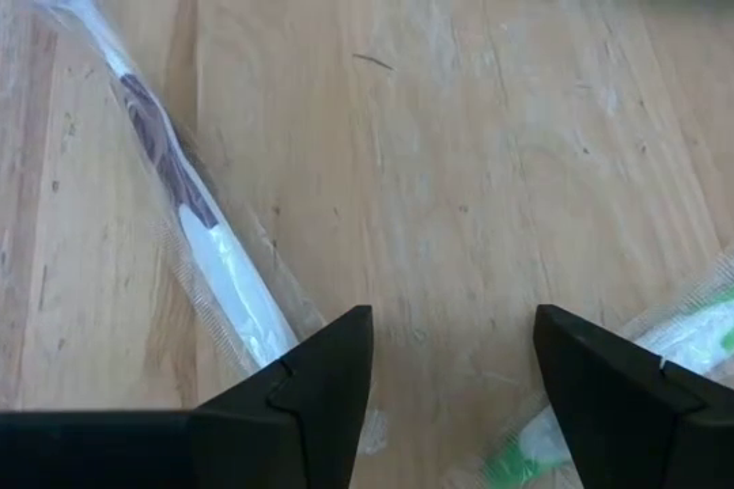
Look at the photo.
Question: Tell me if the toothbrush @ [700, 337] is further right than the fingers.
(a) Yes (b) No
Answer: (a) Yes

